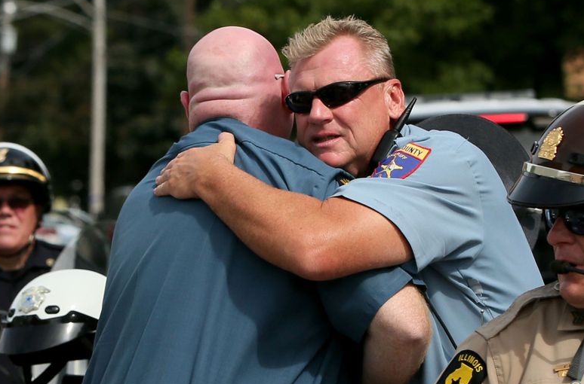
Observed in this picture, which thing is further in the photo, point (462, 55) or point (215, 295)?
point (462, 55)

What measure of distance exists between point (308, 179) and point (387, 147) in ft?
1.80

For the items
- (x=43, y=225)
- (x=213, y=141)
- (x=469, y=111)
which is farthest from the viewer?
(x=43, y=225)

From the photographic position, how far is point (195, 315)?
18.7 feet

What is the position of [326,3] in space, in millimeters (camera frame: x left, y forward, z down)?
(-858, 57502, -4724)

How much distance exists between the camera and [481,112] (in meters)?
13.8

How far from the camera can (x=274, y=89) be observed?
660 centimetres

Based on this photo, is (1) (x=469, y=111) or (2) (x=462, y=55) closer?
(1) (x=469, y=111)

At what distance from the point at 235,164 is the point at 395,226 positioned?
0.62 meters

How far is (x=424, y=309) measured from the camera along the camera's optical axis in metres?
5.83

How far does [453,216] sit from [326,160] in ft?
2.52

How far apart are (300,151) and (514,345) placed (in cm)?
125

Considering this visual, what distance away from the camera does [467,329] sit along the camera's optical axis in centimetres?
620

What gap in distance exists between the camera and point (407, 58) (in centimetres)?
5602

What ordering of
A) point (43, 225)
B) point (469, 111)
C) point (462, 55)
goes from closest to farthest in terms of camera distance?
point (469, 111)
point (43, 225)
point (462, 55)

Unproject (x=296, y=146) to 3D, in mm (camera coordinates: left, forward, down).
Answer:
(-11, 6333, -126)

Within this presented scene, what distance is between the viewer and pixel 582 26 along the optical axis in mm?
53103

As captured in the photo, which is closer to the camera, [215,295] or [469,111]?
[215,295]

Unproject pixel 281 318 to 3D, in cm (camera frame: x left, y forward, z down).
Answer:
(3, 585, 32)

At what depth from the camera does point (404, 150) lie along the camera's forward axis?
6383 mm

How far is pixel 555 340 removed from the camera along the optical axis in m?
5.18

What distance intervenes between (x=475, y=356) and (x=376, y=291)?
514mm

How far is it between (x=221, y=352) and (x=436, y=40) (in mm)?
51309
